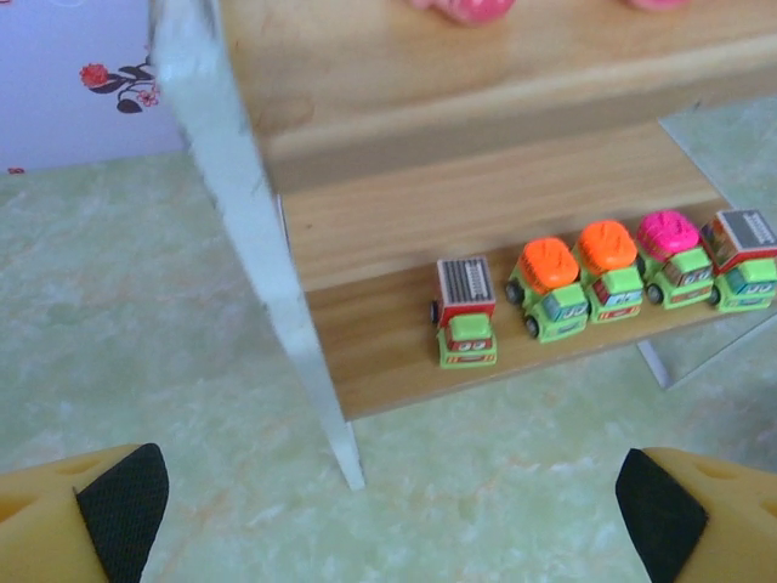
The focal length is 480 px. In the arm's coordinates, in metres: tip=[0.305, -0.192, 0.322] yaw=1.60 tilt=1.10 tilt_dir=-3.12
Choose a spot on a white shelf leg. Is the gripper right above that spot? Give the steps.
White shelf leg: pixel (192, 63)
Where the gripper would land: (386, 564)
Gap right in the picture ~ -0.034 m
Gap up in the picture ~ 0.043 m
Picture right, in the arm's axes = (cos(yaw), sin(yaw)) = (cos(1.60), sin(1.60)) = (-0.029, 1.000)
Picture up, in the arm's axes = (-sin(yaw), cos(yaw)) = (-1.000, -0.029)
Move = gap right * picture right + gap up * picture up = -0.034 * (-0.029, 1.000) + 0.043 * (-1.000, -0.029) = (-0.042, -0.035) m
New position = tip + move = (0.305, -0.192) + (-0.042, -0.035) = (0.263, -0.227) m
Length of the move = sqrt((-0.042)**2 + (-0.035)**2) = 0.055 m
Lined up (within 0.02 m)? 0.055 >= 0.02, so no
